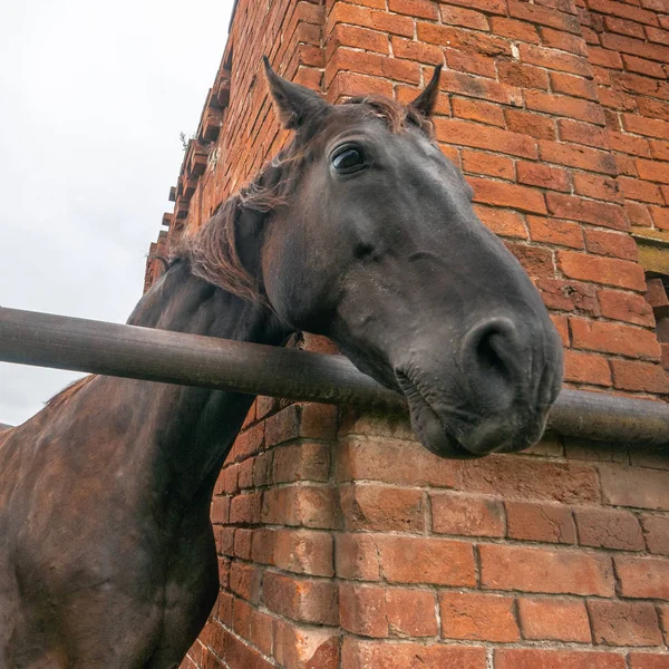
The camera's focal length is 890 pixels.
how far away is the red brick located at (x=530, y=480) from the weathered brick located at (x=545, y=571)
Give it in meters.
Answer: Best guess: 0.15 m.
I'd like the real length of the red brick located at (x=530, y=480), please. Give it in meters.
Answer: Looks like 0.23 m.
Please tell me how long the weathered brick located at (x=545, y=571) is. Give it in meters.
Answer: I make the weathered brick located at (x=545, y=571) about 0.21 m.
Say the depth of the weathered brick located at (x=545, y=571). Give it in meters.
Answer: 1.41 m or so.
